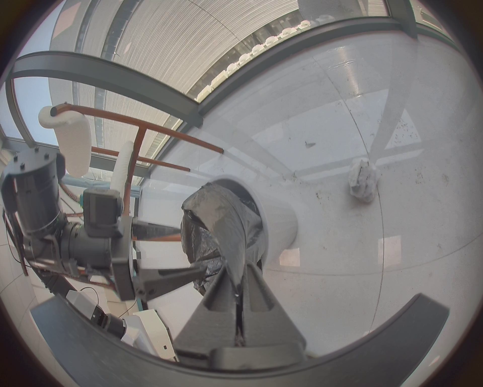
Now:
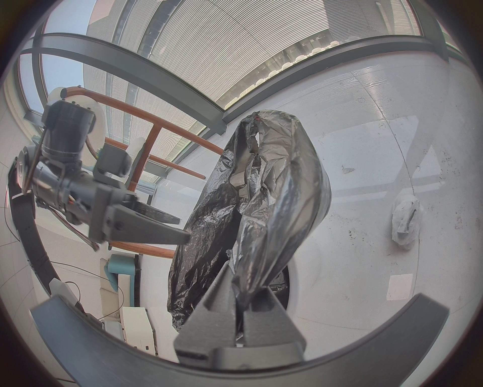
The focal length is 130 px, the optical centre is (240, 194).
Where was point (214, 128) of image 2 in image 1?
[191, 122]
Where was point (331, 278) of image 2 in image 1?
[308, 233]
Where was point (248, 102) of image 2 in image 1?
[220, 93]
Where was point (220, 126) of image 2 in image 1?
[197, 119]
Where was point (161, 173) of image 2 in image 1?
[144, 173]
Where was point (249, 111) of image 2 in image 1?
[224, 100]
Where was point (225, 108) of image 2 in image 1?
[199, 100]
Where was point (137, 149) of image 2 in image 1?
[129, 152]
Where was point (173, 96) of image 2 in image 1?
[149, 97]
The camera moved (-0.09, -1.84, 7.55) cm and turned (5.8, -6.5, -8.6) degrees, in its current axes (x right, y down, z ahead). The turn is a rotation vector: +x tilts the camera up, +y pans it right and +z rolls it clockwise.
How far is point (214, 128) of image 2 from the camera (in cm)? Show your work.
Match in image 1: (191, 122)
Lens distortion: too large to triangulate
Estimated depth ≈ 74.3 cm
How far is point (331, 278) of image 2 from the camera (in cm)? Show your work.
Match in image 1: (308, 233)
Lens distortion: too large to triangulate
Estimated depth ≈ 23.9 cm
